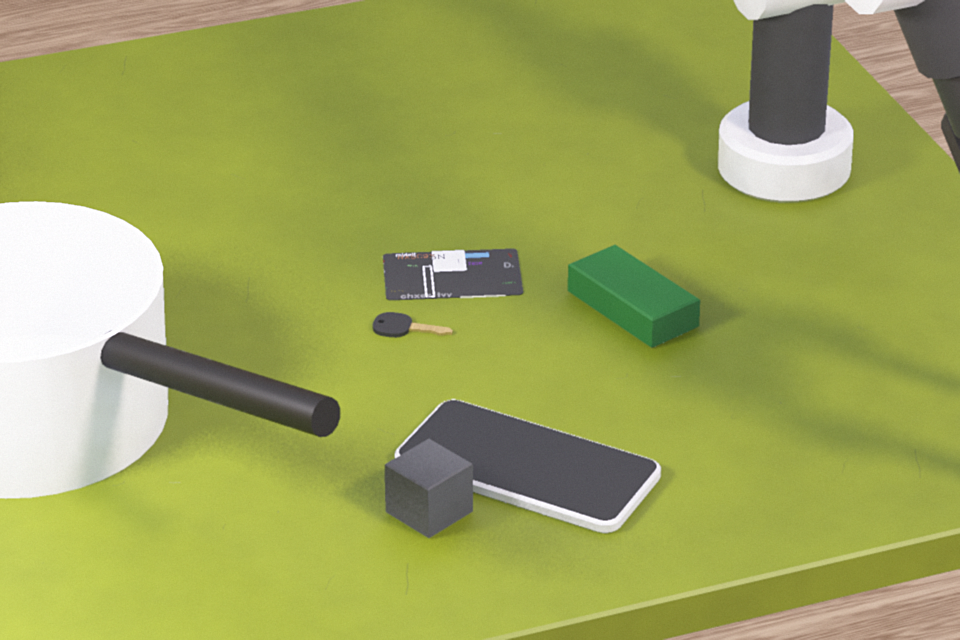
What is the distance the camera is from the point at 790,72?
197.7 centimetres

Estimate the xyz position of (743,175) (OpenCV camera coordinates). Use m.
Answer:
(0.172, -0.094, 2.012)

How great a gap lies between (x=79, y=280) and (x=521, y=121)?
0.384 metres

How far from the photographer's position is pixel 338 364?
1.860 meters

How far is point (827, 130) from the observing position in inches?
79.65

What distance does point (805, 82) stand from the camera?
198.3cm

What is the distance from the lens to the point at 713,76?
215.7 cm

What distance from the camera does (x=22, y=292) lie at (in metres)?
1.865

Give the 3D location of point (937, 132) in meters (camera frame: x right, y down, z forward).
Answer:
(0.562, -0.230, 3.782)

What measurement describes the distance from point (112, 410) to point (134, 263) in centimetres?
11.4

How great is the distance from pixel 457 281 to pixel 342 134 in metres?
0.203

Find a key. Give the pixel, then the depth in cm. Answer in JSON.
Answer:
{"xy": [403, 326], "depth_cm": 188.9}

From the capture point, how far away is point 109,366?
1.717 meters

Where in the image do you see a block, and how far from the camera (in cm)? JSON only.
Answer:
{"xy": [633, 295], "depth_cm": 188.2}

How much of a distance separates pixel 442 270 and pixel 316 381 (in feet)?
0.468

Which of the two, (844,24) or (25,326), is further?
(844,24)

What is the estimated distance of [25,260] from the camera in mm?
1853

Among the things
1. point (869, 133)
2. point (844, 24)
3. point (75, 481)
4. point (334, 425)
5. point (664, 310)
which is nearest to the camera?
point (334, 425)

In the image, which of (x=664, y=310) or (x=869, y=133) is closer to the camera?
(x=664, y=310)
